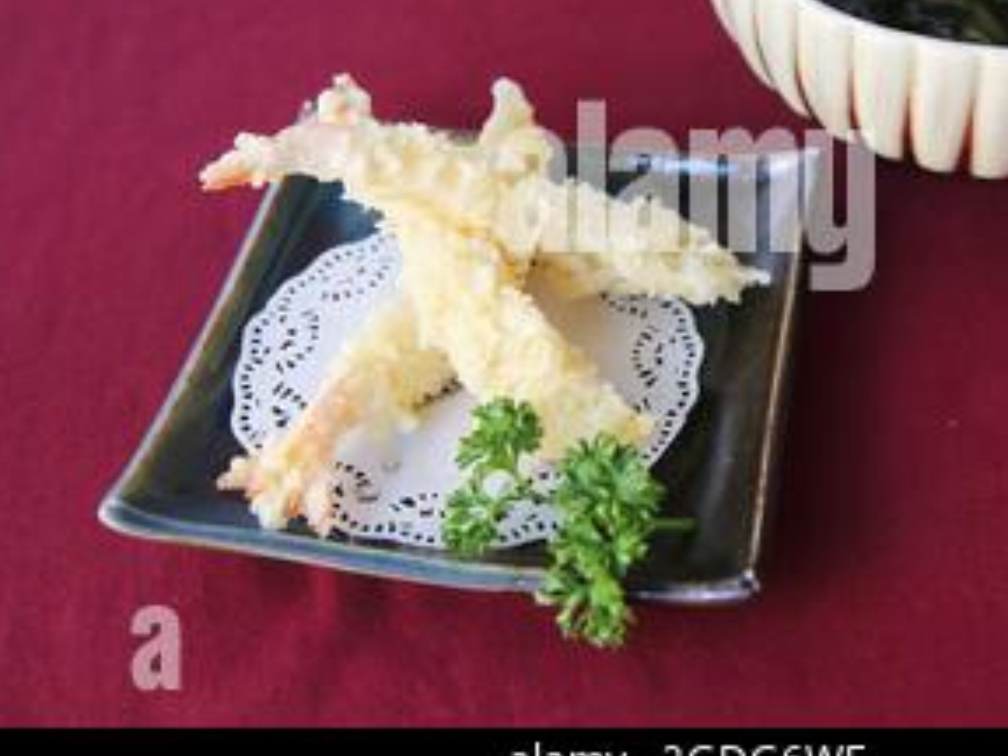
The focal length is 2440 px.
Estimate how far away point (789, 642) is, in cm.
56.8
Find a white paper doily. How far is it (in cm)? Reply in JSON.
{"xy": [425, 453], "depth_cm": 59.4}
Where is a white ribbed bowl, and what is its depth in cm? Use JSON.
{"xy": [988, 78], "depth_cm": 61.1}
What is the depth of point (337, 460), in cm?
58.9
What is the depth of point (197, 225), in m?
0.676
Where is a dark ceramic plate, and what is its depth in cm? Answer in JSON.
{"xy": [691, 460], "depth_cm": 59.3}
